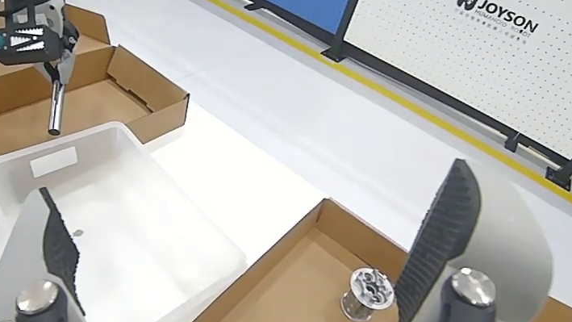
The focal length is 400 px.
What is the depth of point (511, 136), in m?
1.899
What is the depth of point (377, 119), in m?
1.913
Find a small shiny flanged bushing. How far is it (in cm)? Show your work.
Pixel: (369, 291)
Edges: (341, 308), (387, 278)
Size in the image = √((387 − 341)² + (308 − 278)²) = 55 px
Real size ≈ 7.2 cm
Depth = focal length × real size ÷ size in the image = 400 × 7.2 ÷ 55 = 52.4 cm
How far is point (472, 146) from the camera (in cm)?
190.2
